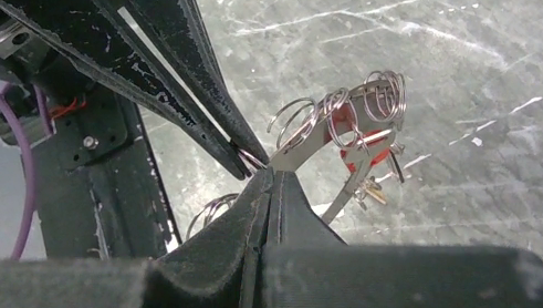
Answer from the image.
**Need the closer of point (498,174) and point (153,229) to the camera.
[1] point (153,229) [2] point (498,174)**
2

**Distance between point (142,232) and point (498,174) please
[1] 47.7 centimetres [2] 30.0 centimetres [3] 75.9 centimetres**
2

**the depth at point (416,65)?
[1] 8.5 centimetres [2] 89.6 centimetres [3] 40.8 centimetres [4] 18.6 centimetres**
3

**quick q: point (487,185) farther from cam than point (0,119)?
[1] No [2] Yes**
1

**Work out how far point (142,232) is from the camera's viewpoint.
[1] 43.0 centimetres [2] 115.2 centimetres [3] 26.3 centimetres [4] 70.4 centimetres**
1

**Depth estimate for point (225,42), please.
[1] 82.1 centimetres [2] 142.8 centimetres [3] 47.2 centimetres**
3

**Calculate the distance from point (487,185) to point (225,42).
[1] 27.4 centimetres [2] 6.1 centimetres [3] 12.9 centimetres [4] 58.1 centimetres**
1

